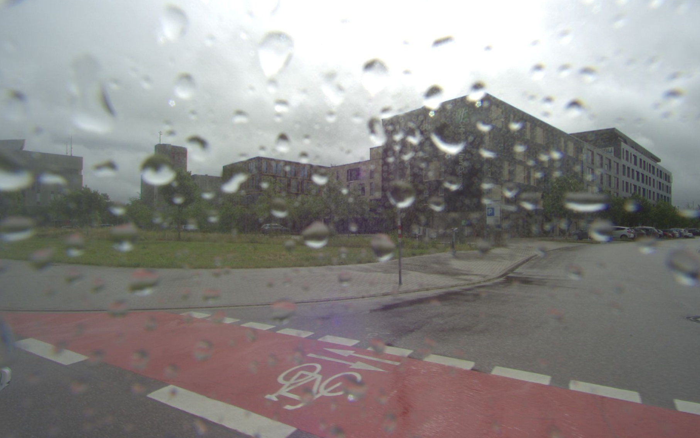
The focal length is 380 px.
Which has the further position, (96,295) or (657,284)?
(657,284)

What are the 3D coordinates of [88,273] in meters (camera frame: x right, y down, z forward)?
(-7.09, 1.41, 10.16)

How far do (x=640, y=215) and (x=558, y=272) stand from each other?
46845mm

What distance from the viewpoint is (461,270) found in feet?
42.2

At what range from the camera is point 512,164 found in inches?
1911

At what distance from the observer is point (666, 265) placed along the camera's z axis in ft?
49.9

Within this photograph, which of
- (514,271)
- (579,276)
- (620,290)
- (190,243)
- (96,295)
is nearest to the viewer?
(96,295)

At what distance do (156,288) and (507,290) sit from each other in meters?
7.92

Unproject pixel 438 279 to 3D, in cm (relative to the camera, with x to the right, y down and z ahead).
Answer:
(241, 158, 1034)

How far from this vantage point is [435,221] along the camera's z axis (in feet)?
158

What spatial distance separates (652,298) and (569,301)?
2.05m

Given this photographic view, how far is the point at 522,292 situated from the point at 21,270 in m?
13.2

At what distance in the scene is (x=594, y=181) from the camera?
235 ft

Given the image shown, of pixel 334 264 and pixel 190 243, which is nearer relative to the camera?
pixel 334 264

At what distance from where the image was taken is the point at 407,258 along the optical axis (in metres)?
16.6

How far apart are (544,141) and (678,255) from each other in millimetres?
40077

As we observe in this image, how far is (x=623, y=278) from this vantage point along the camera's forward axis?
11014mm

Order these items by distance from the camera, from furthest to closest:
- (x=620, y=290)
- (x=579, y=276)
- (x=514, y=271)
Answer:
(x=514, y=271) → (x=579, y=276) → (x=620, y=290)

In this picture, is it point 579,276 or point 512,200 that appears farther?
point 512,200

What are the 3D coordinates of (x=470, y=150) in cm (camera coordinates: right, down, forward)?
(1409, -774, 4458)

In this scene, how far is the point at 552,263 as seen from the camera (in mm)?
15856

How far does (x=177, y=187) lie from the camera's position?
101ft

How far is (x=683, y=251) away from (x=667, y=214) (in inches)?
1725
